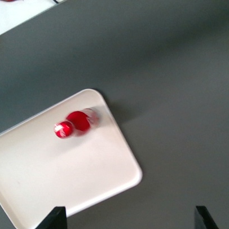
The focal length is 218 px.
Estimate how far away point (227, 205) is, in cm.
55.7
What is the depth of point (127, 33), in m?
0.50
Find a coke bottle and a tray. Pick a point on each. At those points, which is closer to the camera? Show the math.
Coke bottle: pixel (74, 124), depth ≈ 39.4 cm
Tray: pixel (43, 170), depth ≈ 54.6 cm
Depths: 39.4 < 54.6
Closer to the camera: coke bottle
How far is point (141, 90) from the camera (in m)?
0.52
